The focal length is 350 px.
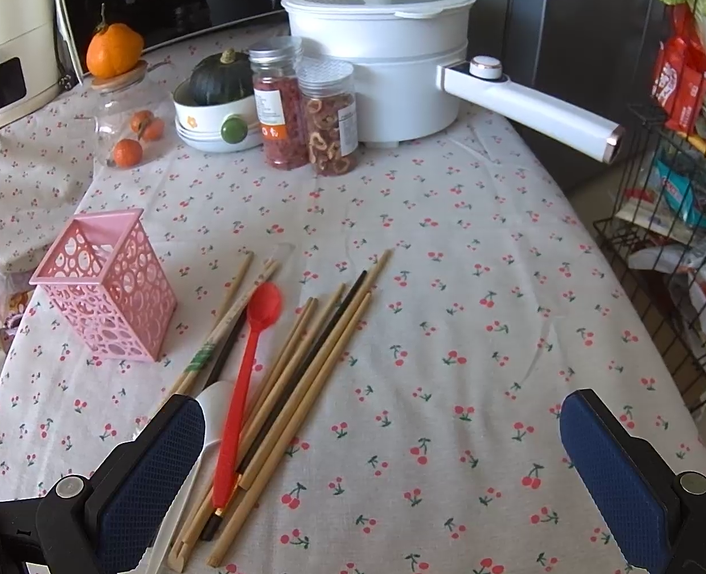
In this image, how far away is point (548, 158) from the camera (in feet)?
2.46

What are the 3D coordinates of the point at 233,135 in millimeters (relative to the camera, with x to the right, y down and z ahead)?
(-134, -166, 434)

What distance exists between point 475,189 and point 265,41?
0.929 ft

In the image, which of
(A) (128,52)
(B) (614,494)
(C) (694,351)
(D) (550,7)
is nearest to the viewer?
(B) (614,494)

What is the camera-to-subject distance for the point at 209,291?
1.191 ft

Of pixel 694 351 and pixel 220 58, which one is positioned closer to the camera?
pixel 694 351

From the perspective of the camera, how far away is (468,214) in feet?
1.34

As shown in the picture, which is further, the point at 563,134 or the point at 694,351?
the point at 694,351

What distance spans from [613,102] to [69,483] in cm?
104.9

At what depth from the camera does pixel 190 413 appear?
0.10 m

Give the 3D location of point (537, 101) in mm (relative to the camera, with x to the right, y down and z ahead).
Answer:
(182, -185, 363)

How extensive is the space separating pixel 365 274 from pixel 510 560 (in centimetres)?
25.3

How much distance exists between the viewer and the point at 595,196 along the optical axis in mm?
869

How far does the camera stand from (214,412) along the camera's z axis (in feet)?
0.90

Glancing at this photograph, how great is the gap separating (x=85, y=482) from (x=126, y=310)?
233 millimetres

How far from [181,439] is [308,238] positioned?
0.31m

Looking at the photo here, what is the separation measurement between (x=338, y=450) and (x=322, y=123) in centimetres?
31.6

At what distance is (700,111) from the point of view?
293 mm

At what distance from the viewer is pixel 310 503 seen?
0.24m

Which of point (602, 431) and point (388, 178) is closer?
point (602, 431)

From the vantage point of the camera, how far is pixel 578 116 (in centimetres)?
33.9

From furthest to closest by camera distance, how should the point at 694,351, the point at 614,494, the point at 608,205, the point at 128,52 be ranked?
the point at 608,205
the point at 128,52
the point at 694,351
the point at 614,494

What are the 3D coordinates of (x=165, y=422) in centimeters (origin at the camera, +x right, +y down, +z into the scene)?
(-4.7, 3.4, 9.3)
